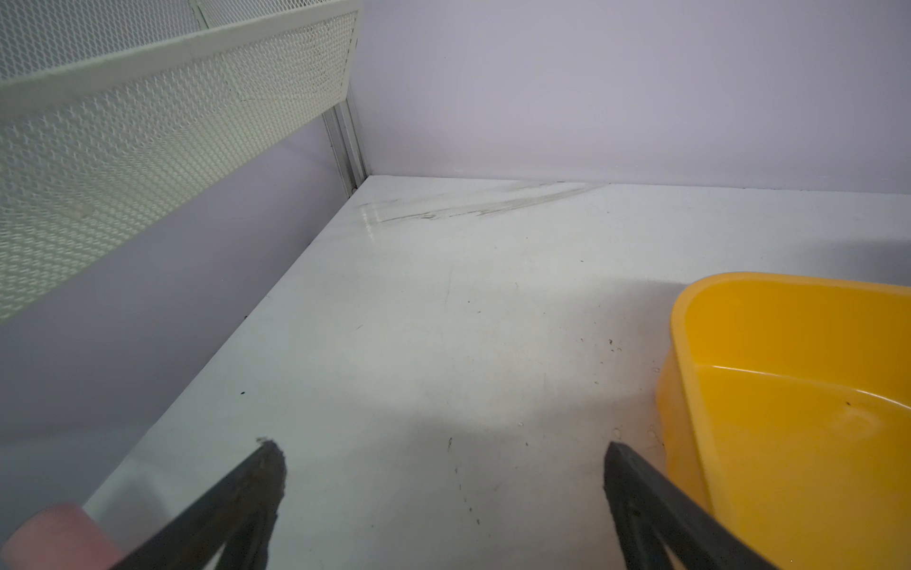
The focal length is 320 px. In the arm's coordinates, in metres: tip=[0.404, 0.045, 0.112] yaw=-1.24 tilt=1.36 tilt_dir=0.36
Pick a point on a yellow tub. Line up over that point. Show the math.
Yellow tub: pixel (785, 378)
Going straight down, the gripper lands at: (466, 556)
Error right in the picture: about 0.191 m
Error up in the picture: about 0.069 m
Picture right, in the arm's axes = (cos(yaw), sin(yaw)) = (cos(-1.24), sin(-1.24)) = (0.325, -0.946)
Picture up, in the arm's axes = (-sin(yaw), cos(yaw)) = (0.946, 0.325)
Move = error right * picture right + error up * picture up = 0.191 * (0.325, -0.946) + 0.069 * (0.946, 0.325) = (0.127, -0.158) m
Target = tip + move = (0.404, 0.045) + (0.127, -0.158) = (0.531, -0.113) m
Length of the move = sqrt(0.127^2 + (-0.158)^2) = 0.203 m
Lined up already (within 0.02 m)? 0.203 >= 0.02, so no
